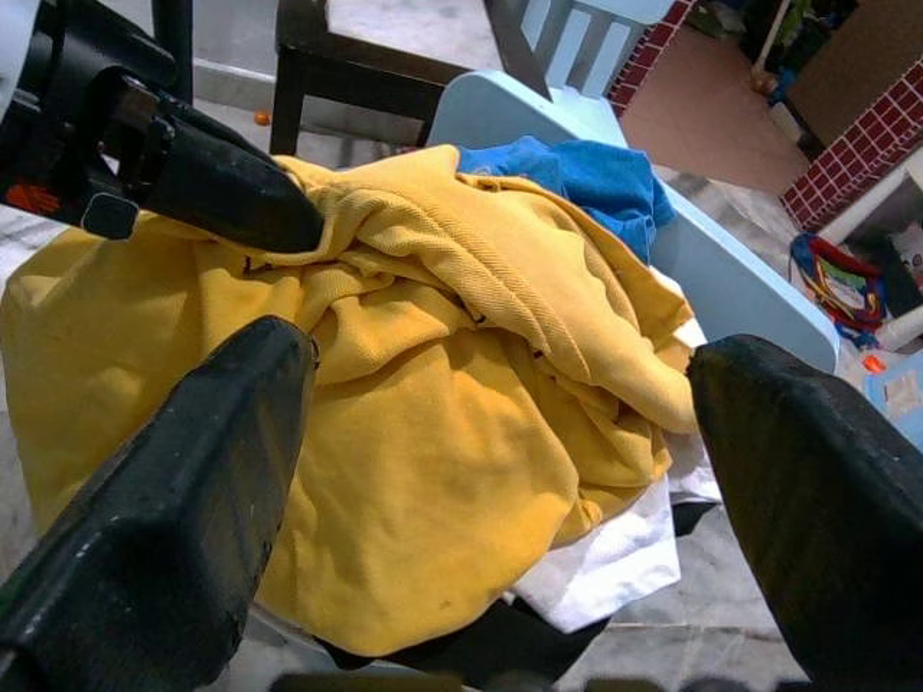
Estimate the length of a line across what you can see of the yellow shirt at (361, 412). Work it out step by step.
Real size ~ 14.9 cm
Edges: (305, 252), (441, 635)
Apparent size = sqrt((441 - 305)**2 + (635 - 252)**2) = 406 px
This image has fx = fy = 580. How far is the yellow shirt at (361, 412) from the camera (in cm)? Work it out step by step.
Depth = focal length * real size / apparent size = 580 * 14.9 / 406 = 21.3 cm
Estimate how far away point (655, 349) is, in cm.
32.7
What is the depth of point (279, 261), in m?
0.207
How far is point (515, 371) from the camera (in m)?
0.235
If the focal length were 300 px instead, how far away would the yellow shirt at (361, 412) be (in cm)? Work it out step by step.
Depth = focal length * real size / apparent size = 300 * 14.9 / 406 = 11.0 cm
